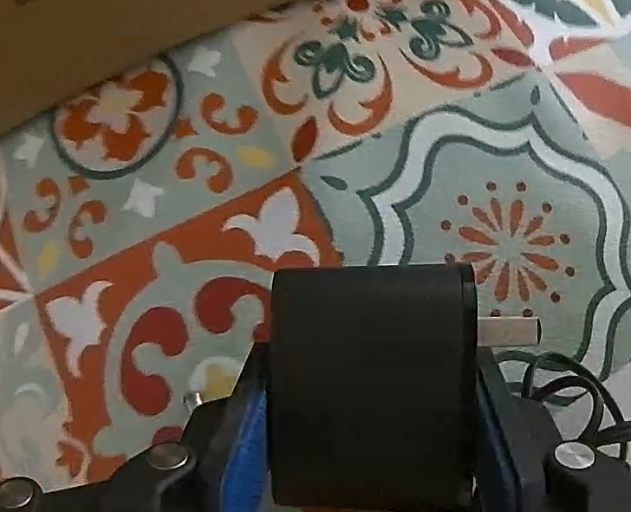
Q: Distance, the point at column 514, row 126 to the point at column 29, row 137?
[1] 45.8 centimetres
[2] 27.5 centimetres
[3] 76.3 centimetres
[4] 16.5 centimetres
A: 4
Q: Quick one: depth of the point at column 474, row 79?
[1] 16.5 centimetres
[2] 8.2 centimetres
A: 1
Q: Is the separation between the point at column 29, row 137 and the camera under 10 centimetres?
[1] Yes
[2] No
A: 2
